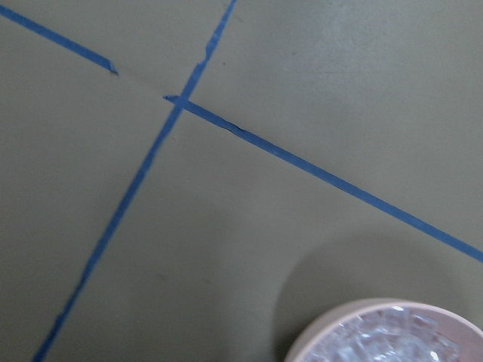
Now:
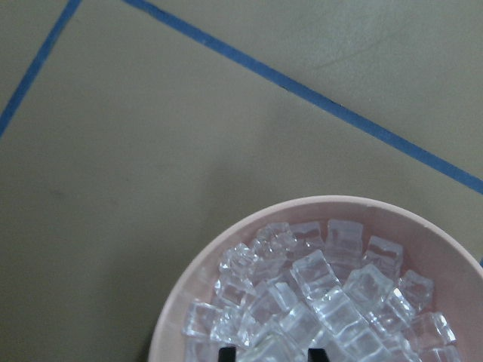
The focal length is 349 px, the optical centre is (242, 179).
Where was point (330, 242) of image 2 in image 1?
[388, 321]
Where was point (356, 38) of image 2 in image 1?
[396, 148]
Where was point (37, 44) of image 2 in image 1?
[140, 156]
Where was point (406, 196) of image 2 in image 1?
[436, 272]
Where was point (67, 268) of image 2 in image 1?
[173, 337]
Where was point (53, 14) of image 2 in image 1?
[153, 132]
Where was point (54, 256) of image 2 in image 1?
[163, 328]
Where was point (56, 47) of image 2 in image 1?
[156, 159]
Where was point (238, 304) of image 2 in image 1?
out of view
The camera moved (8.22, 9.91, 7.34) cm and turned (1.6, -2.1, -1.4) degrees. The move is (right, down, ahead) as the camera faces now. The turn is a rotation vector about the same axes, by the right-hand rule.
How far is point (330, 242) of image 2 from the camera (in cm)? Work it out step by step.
Match in image 1: (388, 321)
Lens distortion: small
Without the rotation = (388, 321) rotated by (-1.6, 2.1, 1.4) degrees = (401, 339)
Shift in y = 339 − 242 = 97 px
Pixels from centre = 339 − 179 = 160 px
Depth = (focal length × move down − pixels from centre × move ahead) ÷ shift = (349 × 9.91 − 160 × 7.34) ÷ 97 = (3458.59 − 1174.4) ÷ 97 = 2284.19 ÷ 97 = 23.5 cm
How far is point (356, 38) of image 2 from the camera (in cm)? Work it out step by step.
Match in image 1: (396, 148)
Lens distortion: small
Without the rotation = (396, 148) rotated by (-1.6, 2.1, 1.4) degrees = (412, 161)
Shift in y = 161 − 38 = 123 px
Pixels from centre = 161 − 179 = -18 px
Depth = (focal length × move down − pixels from centre × move ahead) ÷ shift = (349 × 9.91 − (-18) × 7.34) ÷ 123 = (3458.59 − (-132.12)) ÷ 123 = 3590.71 ÷ 123 = 29.2 cm
